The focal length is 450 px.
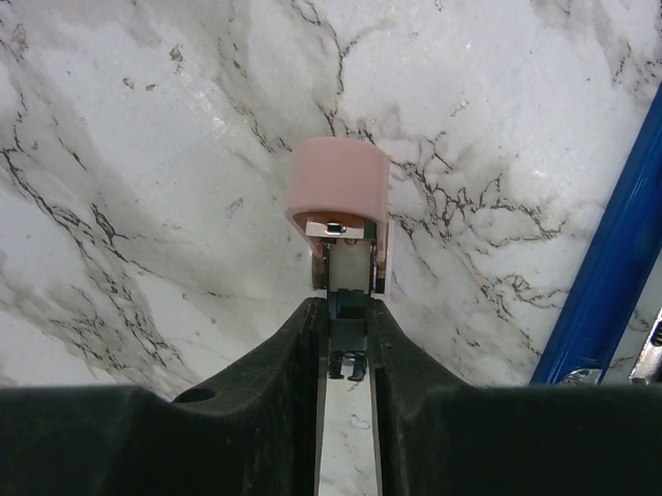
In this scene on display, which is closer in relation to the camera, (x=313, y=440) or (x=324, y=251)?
(x=313, y=440)

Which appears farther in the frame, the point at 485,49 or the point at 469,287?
the point at 469,287

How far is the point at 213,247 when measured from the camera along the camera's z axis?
17.4 cm

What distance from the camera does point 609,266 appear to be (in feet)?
0.474

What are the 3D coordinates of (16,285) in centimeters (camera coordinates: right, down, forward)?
(-12.9, 1.6, 19.2)

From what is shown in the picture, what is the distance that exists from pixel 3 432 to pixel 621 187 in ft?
0.543

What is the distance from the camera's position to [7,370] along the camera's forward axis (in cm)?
20.6

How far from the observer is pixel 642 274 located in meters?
0.140

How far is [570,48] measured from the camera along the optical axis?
0.443ft

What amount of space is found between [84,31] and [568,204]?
6.87 inches

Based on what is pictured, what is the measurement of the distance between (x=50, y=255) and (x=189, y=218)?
62mm

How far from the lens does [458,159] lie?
15.0 centimetres

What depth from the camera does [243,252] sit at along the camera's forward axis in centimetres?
17.3

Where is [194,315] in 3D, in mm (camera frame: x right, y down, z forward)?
(-54, 27, 184)

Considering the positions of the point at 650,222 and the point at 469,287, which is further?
the point at 469,287

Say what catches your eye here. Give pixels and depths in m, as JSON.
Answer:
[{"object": "marble table", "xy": [108, 145], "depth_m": 0.167}, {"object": "stapler", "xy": [645, 217], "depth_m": 0.137}]

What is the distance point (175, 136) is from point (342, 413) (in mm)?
128

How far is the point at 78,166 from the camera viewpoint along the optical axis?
171mm
